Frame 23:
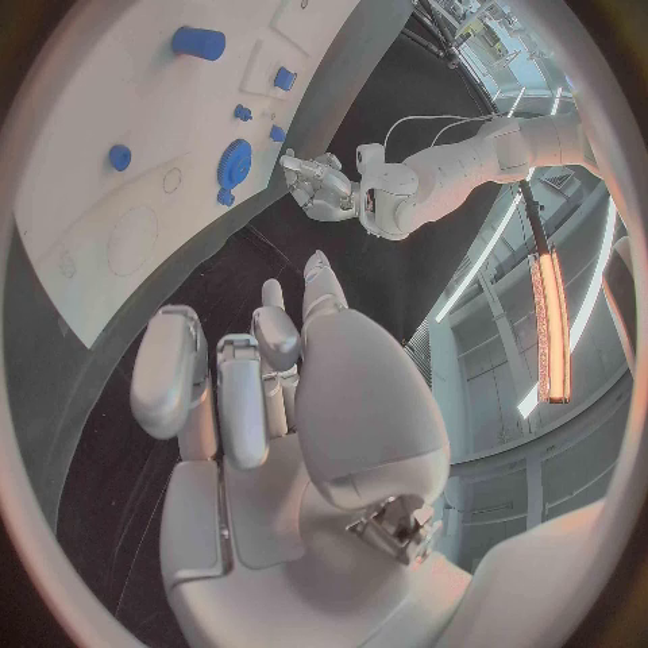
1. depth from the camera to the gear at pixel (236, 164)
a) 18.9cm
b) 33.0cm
a)
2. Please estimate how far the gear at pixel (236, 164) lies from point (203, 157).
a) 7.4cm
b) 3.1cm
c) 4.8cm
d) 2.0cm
c)
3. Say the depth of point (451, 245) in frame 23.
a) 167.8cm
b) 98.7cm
b)
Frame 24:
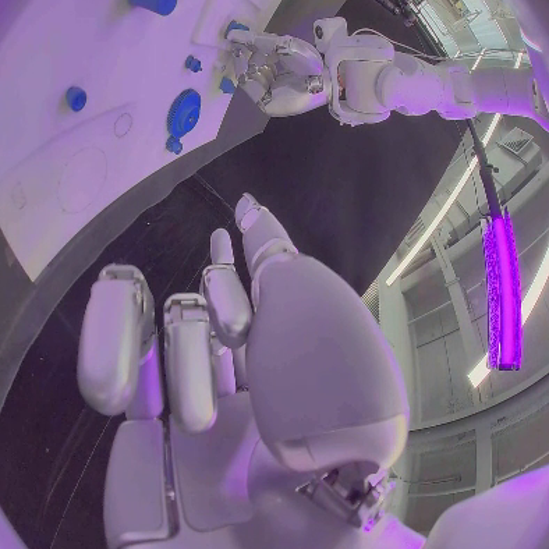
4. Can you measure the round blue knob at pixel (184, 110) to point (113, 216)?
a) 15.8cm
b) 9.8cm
a)
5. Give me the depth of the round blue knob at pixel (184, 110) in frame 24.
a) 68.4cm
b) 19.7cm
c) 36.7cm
b)
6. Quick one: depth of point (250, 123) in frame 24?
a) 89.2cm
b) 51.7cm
b)
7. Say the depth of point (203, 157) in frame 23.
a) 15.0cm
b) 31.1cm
a)
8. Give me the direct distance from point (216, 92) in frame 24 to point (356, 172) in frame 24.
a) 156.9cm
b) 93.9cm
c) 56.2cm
b)
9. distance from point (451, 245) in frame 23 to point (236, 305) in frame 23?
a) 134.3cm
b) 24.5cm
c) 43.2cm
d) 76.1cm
a)
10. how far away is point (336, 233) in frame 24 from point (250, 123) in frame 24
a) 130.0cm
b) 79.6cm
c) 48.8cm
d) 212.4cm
b)
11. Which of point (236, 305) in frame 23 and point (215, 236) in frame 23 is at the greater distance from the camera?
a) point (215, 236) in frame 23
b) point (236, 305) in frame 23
b)
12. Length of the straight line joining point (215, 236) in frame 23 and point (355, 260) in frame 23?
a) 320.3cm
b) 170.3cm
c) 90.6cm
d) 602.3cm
c)
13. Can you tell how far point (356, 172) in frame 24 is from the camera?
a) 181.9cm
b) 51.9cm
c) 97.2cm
c)
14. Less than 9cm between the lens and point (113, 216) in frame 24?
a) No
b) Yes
a)
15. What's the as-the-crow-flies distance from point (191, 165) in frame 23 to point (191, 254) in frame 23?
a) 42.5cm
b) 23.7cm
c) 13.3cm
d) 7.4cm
c)
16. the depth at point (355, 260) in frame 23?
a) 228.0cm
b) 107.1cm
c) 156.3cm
b)
